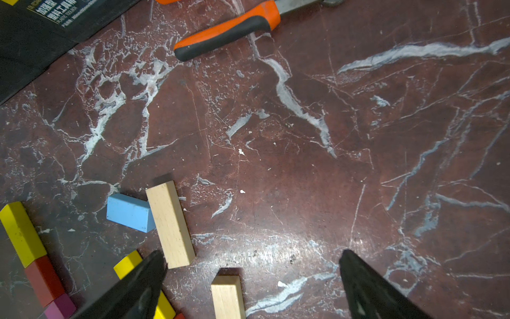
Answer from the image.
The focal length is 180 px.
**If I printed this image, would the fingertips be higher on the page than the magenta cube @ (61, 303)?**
Yep.

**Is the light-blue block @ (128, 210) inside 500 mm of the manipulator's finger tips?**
Yep.

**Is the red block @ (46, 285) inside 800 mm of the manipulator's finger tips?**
Yep.

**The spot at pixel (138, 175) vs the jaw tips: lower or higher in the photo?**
Higher.

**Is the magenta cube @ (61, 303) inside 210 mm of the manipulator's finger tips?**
Nope.

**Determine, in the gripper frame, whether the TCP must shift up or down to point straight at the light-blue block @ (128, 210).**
Down.

